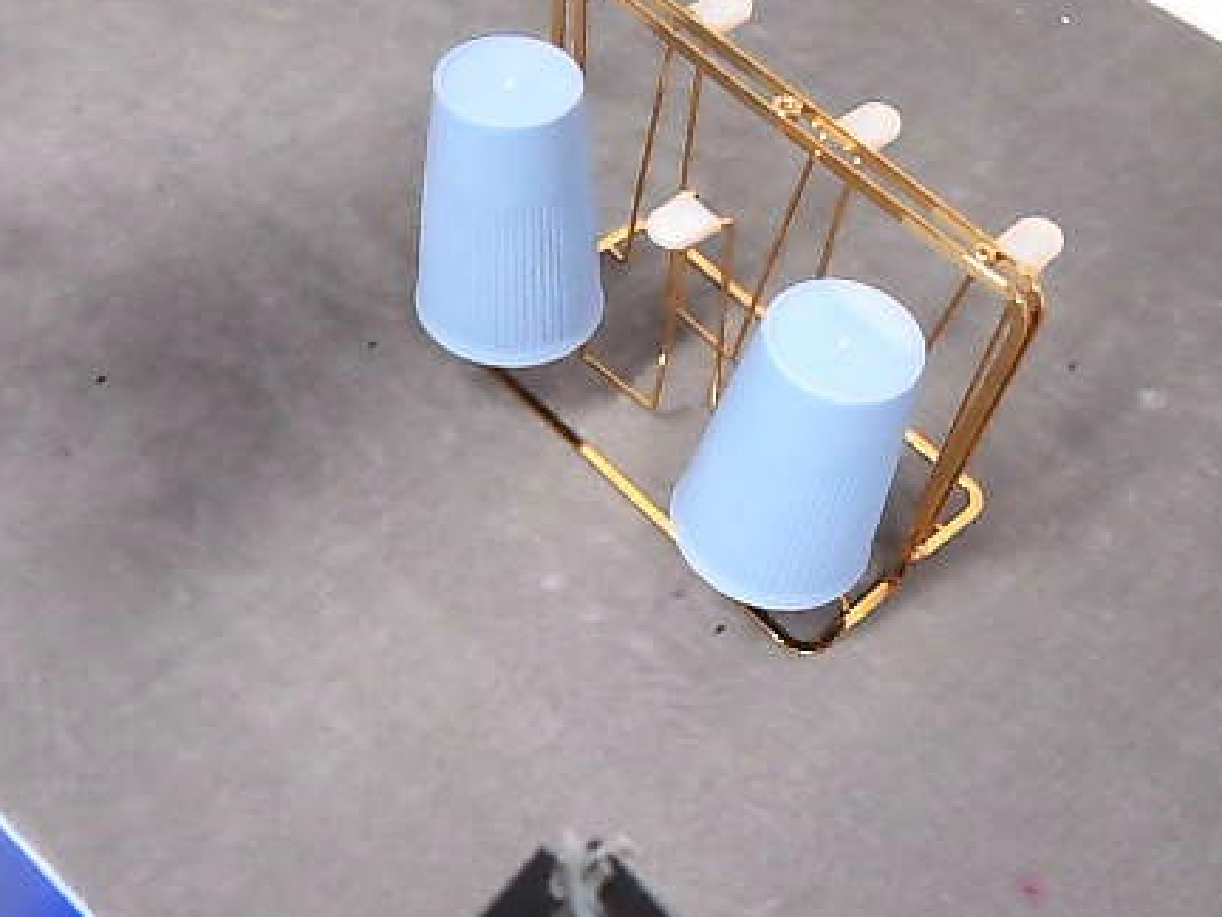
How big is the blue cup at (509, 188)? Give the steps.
Actual span ≈ 12.4 cm
Edges: (509, 35), (509, 366)
Span in the image = 366 − 35 = 331 px
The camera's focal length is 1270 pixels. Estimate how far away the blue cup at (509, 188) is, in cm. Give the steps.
Distance = focal length × actual span / span in the image = 1270 × 12.4 / 331 = 47.6 cm
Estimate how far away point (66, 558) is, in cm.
52.5
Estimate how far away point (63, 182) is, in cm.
62.3
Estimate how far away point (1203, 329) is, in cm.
63.5
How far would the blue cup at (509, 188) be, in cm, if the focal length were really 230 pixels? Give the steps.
Distance = focal length × actual span / span in the image = 230 × 12.4 / 331 = 8.6 cm
